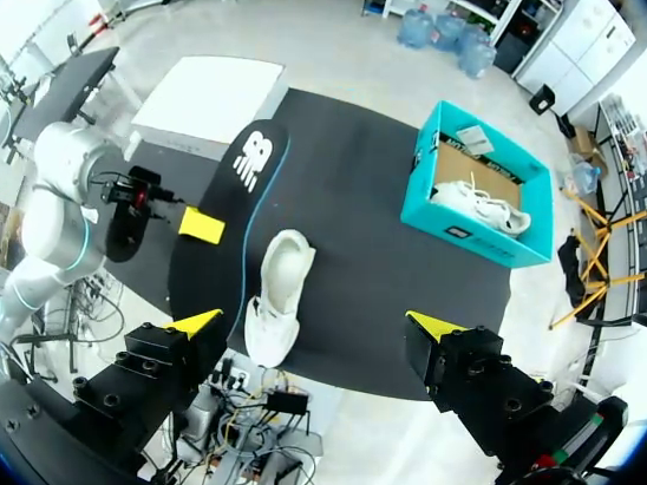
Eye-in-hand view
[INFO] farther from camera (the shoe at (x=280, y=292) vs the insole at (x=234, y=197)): The shoe.
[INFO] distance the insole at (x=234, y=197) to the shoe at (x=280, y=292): 10 in.
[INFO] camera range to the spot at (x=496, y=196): 24 in.
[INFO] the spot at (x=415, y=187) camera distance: 21 in.
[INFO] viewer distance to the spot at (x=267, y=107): 22 in.
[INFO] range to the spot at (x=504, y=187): 24 in.
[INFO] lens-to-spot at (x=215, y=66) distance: 21 in.
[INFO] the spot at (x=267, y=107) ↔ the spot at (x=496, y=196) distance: 27 in.
